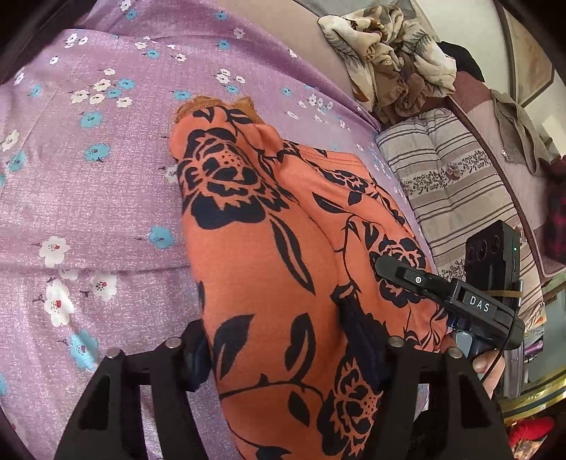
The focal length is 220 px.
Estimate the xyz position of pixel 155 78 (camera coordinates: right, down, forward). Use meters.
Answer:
(-0.156, -0.203, 0.173)

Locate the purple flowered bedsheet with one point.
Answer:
(88, 212)

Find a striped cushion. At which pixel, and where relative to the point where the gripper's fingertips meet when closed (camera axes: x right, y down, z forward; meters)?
(452, 184), offset (0.485, -0.203, 0.330)

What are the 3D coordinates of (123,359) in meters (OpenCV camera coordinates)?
(-0.061, 0.045, 0.058)

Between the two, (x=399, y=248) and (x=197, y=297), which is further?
(x=399, y=248)

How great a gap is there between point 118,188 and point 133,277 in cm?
6.6

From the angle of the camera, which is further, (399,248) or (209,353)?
(399,248)

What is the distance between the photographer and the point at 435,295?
5.16 inches

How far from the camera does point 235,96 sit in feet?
0.806

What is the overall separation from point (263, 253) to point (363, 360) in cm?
6.3

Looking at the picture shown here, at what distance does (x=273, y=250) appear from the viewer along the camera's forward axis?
0.096 m

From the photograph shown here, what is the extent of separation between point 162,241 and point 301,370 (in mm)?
113

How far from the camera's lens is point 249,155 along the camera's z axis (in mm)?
136

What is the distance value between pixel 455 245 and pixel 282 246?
0.564 meters

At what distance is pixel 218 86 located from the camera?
0.765 ft

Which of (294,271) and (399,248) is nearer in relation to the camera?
(294,271)

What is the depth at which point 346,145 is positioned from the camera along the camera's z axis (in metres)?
0.394

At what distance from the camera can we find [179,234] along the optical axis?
13.7 centimetres

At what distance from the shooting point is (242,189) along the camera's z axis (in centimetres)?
10.5
